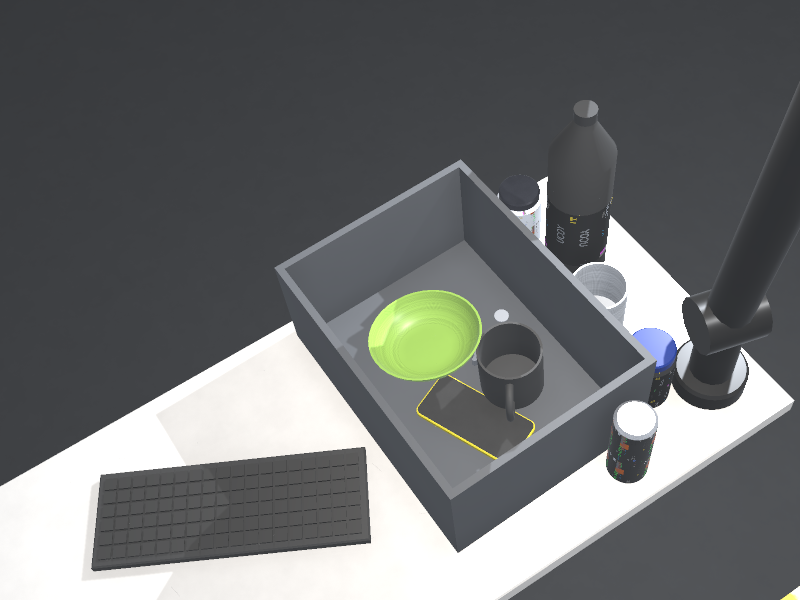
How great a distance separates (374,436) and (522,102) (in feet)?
5.64

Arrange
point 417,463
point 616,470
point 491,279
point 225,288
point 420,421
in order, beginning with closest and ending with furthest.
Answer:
point 417,463 → point 616,470 → point 420,421 → point 491,279 → point 225,288

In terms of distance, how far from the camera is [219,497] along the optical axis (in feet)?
4.44

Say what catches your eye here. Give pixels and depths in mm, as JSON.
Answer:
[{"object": "can", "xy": [631, 441], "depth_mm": 1224}, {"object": "mug", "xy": [510, 359], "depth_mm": 1420}]

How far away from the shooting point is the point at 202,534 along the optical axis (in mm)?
1326

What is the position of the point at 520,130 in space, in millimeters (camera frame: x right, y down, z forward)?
(329, -463, 2833)

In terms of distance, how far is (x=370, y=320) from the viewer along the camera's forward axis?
149.9 cm

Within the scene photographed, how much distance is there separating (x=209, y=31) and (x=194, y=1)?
0.514 feet

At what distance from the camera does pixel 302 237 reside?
2.70 m

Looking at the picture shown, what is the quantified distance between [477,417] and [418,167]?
1.50m

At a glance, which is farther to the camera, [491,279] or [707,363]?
[491,279]

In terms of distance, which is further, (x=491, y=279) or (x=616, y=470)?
(x=491, y=279)

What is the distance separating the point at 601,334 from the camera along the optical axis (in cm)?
130.6

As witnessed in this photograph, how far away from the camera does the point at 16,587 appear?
1.33 metres

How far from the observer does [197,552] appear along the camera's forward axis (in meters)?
1.32

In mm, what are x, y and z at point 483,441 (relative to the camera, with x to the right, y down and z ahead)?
(110, 186, 1367)

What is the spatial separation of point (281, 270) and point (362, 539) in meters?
0.36

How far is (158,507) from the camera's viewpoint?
1.36m
